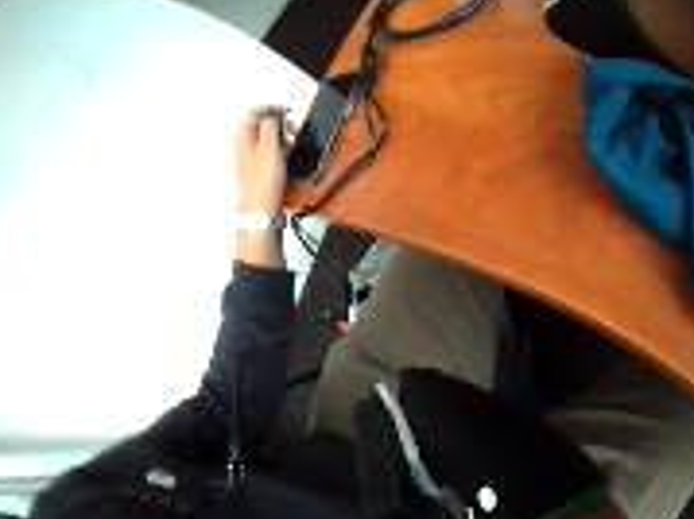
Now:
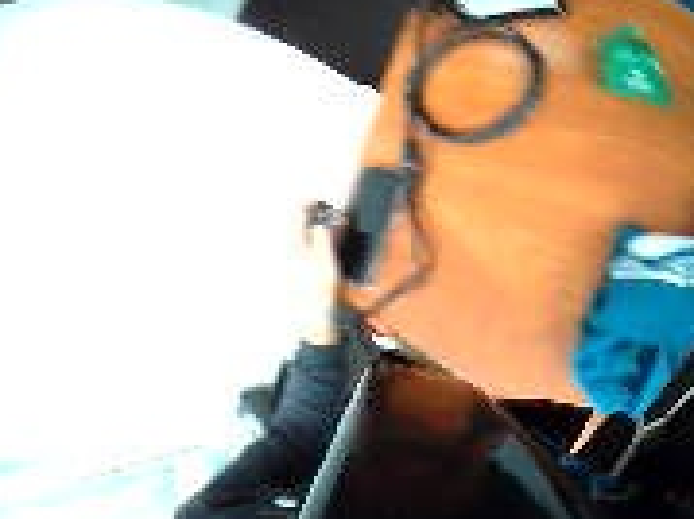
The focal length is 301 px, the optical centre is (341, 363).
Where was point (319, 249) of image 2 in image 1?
[266, 148]
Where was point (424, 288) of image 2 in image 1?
[380, 163]
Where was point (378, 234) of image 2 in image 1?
[331, 131]
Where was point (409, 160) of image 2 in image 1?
[368, 60]
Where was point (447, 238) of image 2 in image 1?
[407, 107]
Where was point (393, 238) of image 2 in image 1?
[347, 126]
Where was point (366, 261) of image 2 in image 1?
[315, 161]
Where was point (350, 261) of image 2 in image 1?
[299, 168]
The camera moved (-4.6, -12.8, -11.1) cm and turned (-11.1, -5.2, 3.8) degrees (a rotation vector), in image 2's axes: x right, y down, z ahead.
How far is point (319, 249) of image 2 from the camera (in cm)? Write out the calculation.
Match in image 1: (266, 148)
Lens distortion: too large to triangulate
Depth ~ 33.3 cm
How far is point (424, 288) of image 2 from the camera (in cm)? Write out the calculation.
Match in image 1: (380, 163)
Lens distortion: too large to triangulate
Depth ~ 29.4 cm
